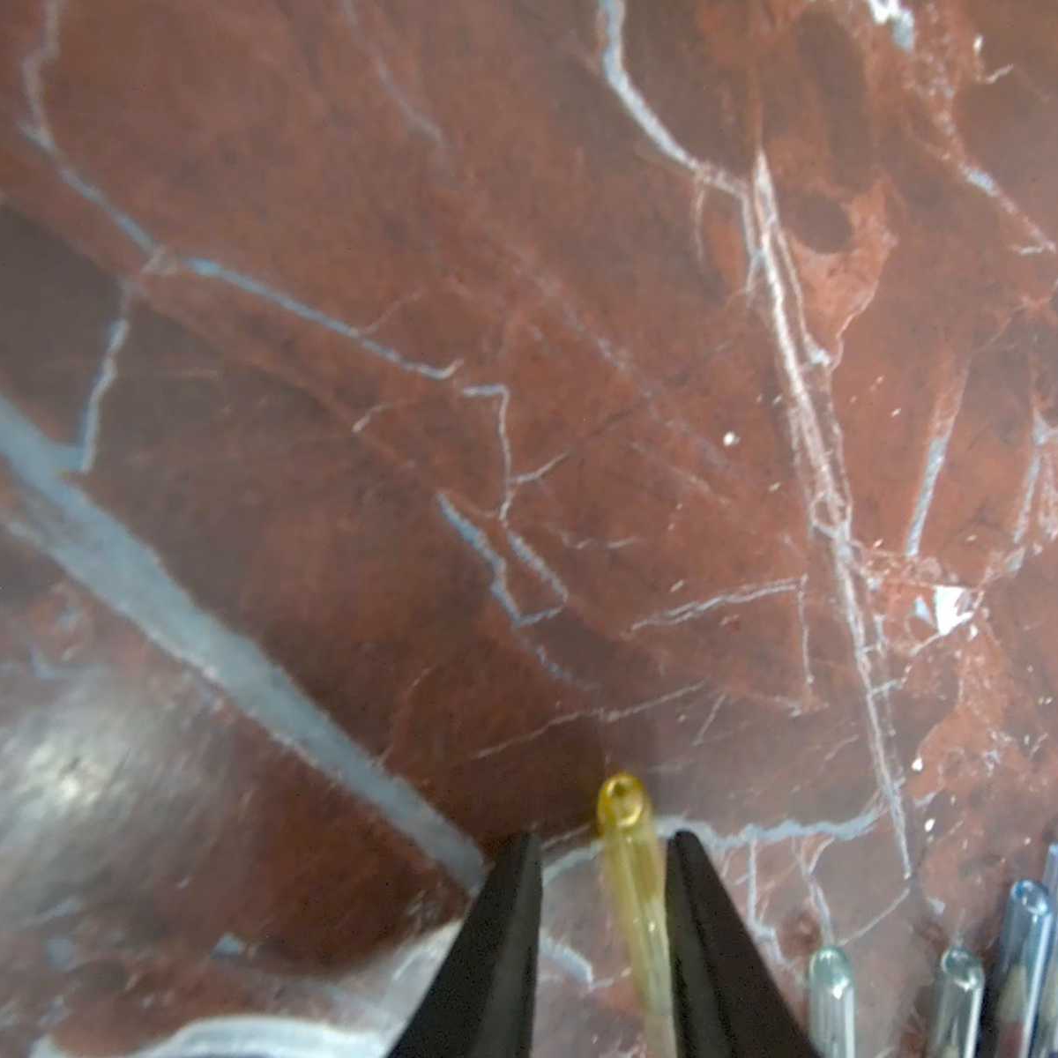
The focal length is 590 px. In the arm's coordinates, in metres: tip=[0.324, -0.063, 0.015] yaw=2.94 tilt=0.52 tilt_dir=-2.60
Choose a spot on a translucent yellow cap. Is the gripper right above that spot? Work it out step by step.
Translucent yellow cap: pixel (633, 880)
Where the gripper would land: (587, 841)
Error right in the picture ≈ 0.008 m
Error up in the picture ≈ -0.009 m
Picture right, in the arm's axes = (cos(yaw), sin(yaw)) = (cos(2.94), sin(2.94)) = (-0.980, 0.200)
Picture up, in the arm's axes = (-sin(yaw), cos(yaw)) = (-0.200, -0.980)
Move = error right * picture right + error up * picture up = 0.008 * (-0.980, 0.200) + (-0.009) * (-0.200, -0.980) = (-0.006, 0.010) m
Goal = tip + move = (0.324, -0.063) + (-0.006, 0.010) = (0.318, -0.053) m
Length of the move = sqrt((-0.006)^2 + 0.010^2) = 0.012 m
Lined up (within 0.02 m)? 0.012 < 0.02, so yes
